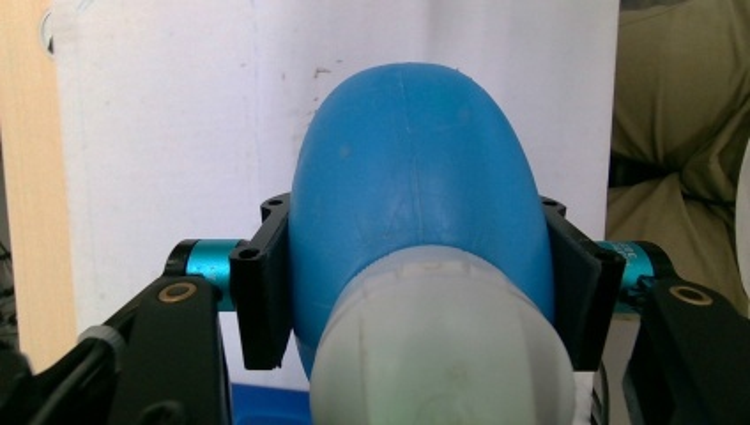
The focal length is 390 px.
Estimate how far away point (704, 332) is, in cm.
6.2
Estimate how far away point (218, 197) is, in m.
0.359
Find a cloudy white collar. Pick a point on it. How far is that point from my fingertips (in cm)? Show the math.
Where the fingertips would meet: at (407, 238), depth ≈ 11.4 cm
Cloudy white collar: at (443, 346), depth ≈ 5.5 cm
Ahead = object depth - fingertip depth = 5.5 - 11.4 = -5.9 cm
Right of the fingertips ≈ 0.0 cm
Down from the fingertips ≈ 1.2 cm
Distance = sqrt(ahead^2 + right^2 + down^2) = sqrt((-5.9)^2 + 0.0^2 + 1.2^2) = 6.0 cm
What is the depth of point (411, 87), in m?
0.100
